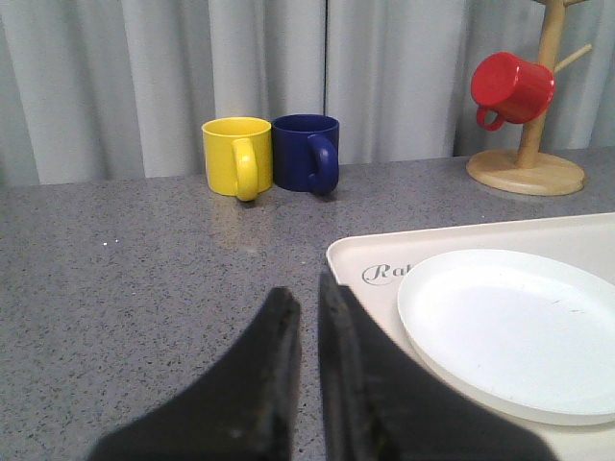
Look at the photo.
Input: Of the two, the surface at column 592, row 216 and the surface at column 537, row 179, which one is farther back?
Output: The surface at column 537, row 179 sits farther back.
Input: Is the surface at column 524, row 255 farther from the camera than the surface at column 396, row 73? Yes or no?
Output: no
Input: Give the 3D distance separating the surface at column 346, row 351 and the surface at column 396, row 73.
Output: It comes to 63.1 centimetres.
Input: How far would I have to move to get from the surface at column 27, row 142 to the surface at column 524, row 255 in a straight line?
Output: 62.0 centimetres or so.
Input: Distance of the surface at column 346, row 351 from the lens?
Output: It's roughly 8.6 centimetres from the lens.
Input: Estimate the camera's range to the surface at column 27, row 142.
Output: Close to 63.5 centimetres.
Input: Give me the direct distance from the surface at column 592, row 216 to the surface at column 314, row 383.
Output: roughly 37.7 centimetres
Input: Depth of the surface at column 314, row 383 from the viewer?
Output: It's roughly 32.7 centimetres from the lens.
